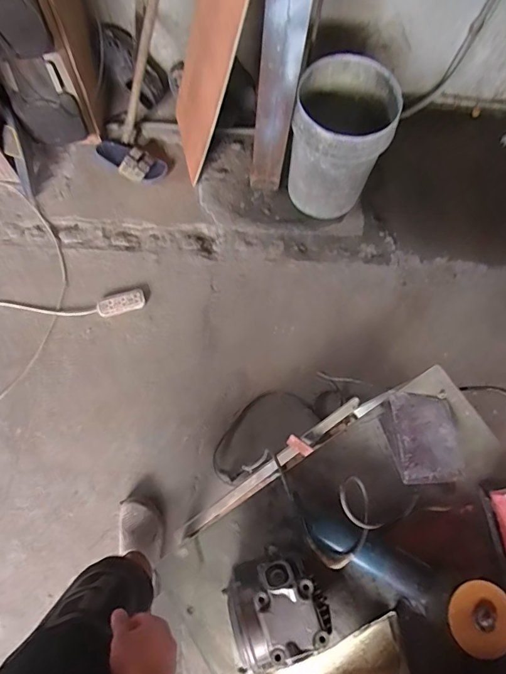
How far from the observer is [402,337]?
1350 mm

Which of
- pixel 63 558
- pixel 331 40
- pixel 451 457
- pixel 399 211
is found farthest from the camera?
pixel 399 211

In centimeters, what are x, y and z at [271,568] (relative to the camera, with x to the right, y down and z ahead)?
(2.5, 31.5, 59.1)

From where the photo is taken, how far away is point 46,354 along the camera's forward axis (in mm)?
1272

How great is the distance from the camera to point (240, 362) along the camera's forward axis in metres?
1.318

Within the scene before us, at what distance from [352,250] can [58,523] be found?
1.196 m

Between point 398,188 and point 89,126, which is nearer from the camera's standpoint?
point 89,126

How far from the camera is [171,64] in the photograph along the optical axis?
1.472m

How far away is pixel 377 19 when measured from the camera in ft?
4.443

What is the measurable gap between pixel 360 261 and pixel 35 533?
1248 mm

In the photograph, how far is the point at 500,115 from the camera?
1.634 meters

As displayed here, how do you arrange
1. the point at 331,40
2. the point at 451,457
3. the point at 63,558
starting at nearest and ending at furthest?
the point at 451,457 < the point at 63,558 < the point at 331,40

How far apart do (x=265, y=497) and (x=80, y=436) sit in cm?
74.4

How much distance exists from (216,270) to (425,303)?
685 mm

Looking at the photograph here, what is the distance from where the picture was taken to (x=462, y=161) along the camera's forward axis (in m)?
1.590

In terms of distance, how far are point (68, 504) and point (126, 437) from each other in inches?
9.02

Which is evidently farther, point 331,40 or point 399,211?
point 399,211

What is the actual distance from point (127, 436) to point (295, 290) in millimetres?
675

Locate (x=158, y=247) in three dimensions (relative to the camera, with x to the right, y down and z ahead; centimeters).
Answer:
(-30.4, -28.8, 140.1)

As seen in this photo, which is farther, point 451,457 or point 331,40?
point 331,40

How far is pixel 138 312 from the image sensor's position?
1.337 m

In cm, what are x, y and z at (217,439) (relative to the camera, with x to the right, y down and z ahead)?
(-10.3, 29.8, 126.4)

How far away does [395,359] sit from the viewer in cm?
132.9
